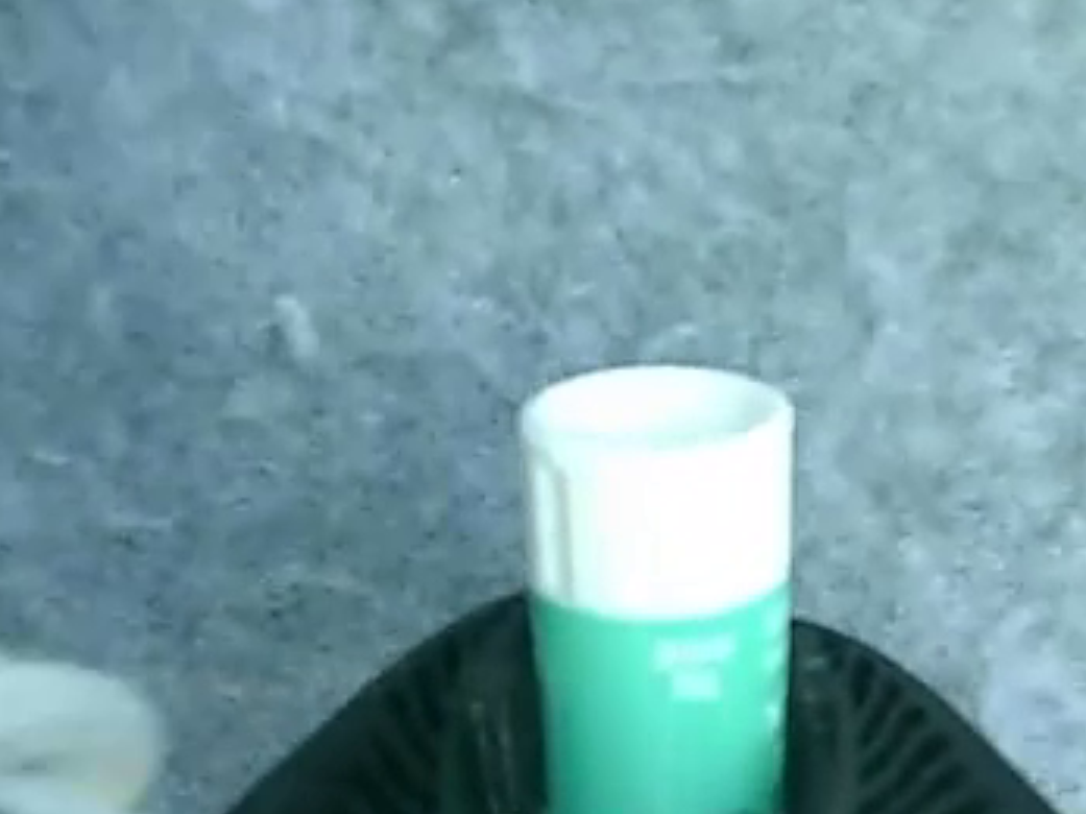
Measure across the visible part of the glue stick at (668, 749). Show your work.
Real span ≈ 1.9 cm
Edge pixels: (549, 749), (780, 749)
Span in pixels = 780 - 549 = 231 px
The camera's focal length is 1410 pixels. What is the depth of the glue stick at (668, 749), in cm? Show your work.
Depth = focal length × real span / span in pixels = 1410 × 1.9 / 231 = 11.6 cm
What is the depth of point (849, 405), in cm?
16.0
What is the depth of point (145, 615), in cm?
17.1
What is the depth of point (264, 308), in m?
0.156
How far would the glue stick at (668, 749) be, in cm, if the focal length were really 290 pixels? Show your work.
Depth = focal length × real span / span in pixels = 290 × 1.9 / 231 = 2.4 cm
